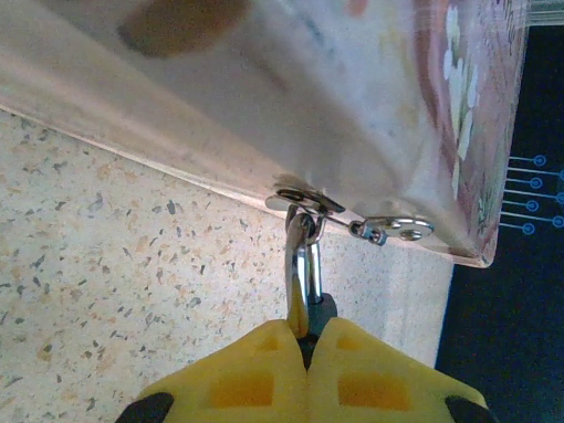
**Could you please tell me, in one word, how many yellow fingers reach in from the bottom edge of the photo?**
Two

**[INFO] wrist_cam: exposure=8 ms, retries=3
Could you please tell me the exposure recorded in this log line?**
8 ms

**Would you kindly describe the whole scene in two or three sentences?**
A yellow gripper is closed around a metal piece next to the fittings on a shiny, pale container with a painted pink and white design. The container rests on a light surface covered in brown and grey speckles. To the right is a dark area with blue circles and thin pale lines.

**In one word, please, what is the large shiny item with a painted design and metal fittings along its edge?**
Box

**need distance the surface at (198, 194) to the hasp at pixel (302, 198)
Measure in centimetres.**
Approx. 6.9cm

